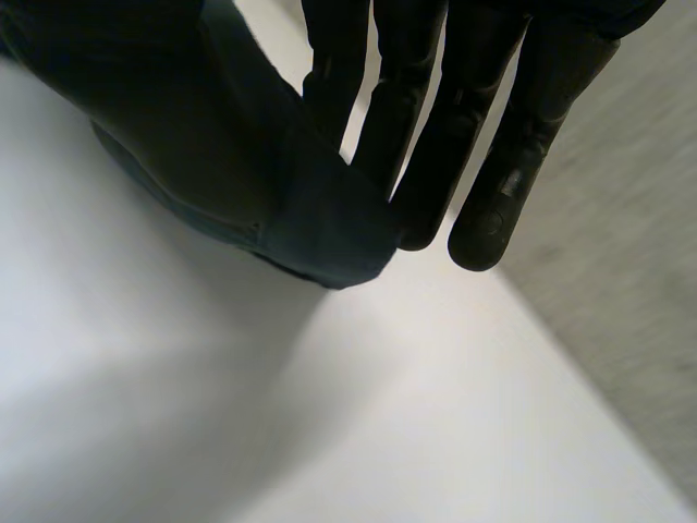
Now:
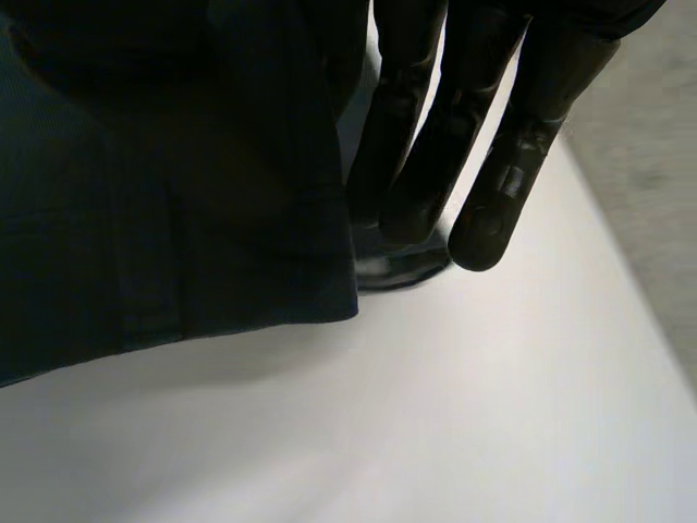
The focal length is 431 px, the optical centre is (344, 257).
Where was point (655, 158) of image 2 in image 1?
[546, 233]
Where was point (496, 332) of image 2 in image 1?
[426, 444]
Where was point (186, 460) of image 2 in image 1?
out of view
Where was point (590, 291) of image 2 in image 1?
[521, 372]
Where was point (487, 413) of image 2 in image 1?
out of view
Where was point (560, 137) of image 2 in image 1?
hidden
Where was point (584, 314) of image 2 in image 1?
[519, 398]
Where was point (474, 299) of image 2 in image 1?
[395, 410]
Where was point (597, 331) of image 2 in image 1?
[537, 414]
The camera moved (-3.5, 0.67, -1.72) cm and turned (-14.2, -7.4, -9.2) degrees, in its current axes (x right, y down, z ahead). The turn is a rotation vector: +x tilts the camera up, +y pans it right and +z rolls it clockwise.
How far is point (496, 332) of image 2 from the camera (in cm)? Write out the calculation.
In image 1: (426, 444)
Lens distortion: small
Without the rotation = (426, 444) rotated by (14.2, 7.4, 9.2) degrees = (455, 345)
Disparity in x = 455 - 496 = -41 px
Pixels from centre = 455 - 344 = 111 px
Depth = (focal length * move right - pixels from centre * move ahead) / disparity = (431 * (-3.5) - 111 * (-1.72)) / (-41) = (-1508.5 - (-190.92)) / (-41) = -1317.58 / (-41) = 32.1 cm
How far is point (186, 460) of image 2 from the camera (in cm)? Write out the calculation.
In image 1: out of view, so can't triangulate
Depth: about 16.6 cm
